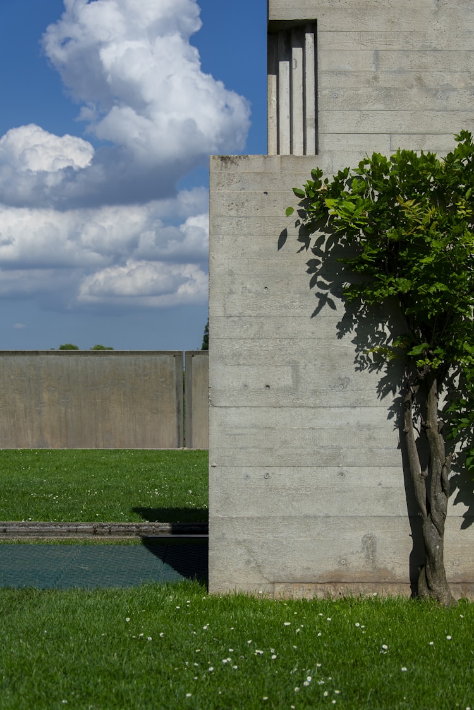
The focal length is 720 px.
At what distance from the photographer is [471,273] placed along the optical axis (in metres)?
5.43

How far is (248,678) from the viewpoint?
4078mm

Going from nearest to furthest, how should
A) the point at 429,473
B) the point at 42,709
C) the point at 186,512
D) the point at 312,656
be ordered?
the point at 42,709
the point at 312,656
the point at 429,473
the point at 186,512

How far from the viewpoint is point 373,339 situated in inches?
226

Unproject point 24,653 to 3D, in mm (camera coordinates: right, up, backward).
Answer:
(-1292, -1815, -4363)

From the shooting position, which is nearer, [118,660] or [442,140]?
[118,660]

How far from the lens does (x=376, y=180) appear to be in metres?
5.58

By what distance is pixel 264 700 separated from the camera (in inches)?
151

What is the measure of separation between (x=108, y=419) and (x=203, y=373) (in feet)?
8.26

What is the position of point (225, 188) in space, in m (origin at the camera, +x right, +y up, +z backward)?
(-0.09, 1.35, -5.83)

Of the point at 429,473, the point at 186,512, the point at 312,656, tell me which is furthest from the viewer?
the point at 186,512

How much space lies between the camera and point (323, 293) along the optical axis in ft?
18.9

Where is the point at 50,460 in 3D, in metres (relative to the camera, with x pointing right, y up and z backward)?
(-3.83, -2.17, -14.77)

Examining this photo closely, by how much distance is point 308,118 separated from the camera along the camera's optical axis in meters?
5.93

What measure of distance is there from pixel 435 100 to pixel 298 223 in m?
1.54

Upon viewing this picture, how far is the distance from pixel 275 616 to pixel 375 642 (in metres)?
0.76

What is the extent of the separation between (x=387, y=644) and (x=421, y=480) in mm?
1378

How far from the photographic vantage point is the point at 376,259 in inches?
225

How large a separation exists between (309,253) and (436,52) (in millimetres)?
1992

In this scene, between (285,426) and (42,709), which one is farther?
(285,426)

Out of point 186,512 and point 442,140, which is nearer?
point 442,140

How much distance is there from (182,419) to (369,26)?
1230 cm

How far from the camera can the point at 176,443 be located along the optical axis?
17.2 meters
